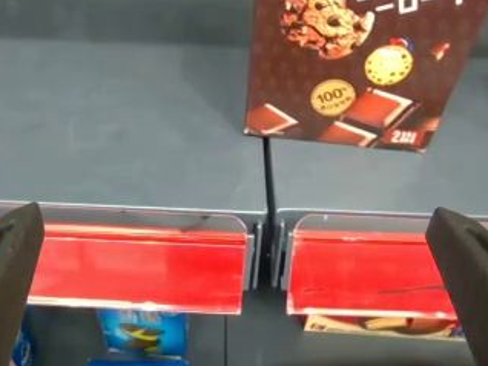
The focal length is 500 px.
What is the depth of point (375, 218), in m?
0.216
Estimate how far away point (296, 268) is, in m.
0.219
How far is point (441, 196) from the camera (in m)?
0.223
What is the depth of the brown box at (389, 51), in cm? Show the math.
Actual span ≈ 8.7 cm
Opposite edges: (251, 42), (467, 57)
Span in the image = √((467 - 251)² + (57 - 42)²) = 217 px
Distance from the camera = focal length × actual span / span in the image = 500 × 8.7 / 217 = 20.0 cm
